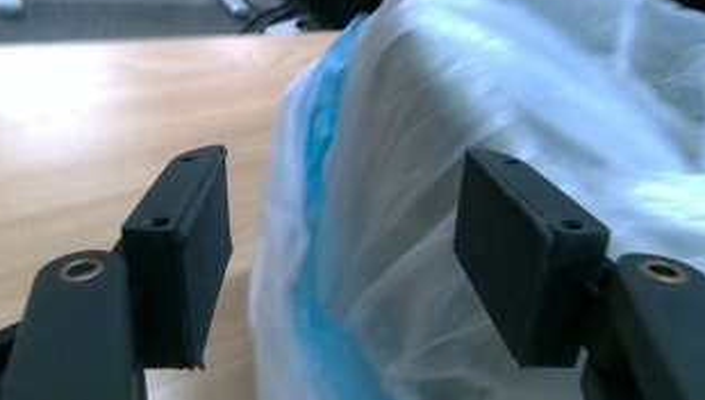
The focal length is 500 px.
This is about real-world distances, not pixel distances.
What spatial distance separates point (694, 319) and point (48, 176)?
32.4 centimetres

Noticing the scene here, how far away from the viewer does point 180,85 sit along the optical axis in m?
0.40

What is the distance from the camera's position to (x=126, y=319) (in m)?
0.06

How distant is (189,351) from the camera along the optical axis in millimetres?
82

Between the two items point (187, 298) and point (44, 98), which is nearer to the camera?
point (187, 298)

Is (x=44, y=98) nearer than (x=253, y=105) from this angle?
Yes

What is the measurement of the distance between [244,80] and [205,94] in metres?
0.05

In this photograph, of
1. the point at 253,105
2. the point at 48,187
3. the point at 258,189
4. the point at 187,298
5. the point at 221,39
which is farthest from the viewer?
the point at 221,39

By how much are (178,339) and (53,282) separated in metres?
0.02

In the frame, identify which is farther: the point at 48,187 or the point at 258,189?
the point at 258,189

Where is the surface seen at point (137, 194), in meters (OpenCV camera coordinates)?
(-0.139, -0.004, 0.309)

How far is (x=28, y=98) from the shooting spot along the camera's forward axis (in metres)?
0.33

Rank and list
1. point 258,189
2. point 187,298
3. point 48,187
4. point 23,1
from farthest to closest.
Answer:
point 23,1
point 258,189
point 48,187
point 187,298

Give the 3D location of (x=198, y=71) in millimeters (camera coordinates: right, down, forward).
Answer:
(-136, -113, 426)

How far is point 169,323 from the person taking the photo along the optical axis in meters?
0.08

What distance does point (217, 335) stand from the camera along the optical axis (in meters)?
0.27

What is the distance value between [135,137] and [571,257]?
1.081 feet

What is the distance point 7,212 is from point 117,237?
60 millimetres

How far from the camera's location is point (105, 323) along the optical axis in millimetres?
61

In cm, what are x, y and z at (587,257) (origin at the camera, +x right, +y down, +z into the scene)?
(3.6, 0.9, 7.8)

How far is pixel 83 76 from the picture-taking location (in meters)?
0.36

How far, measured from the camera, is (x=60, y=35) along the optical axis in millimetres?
1330

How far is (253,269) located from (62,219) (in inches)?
4.53
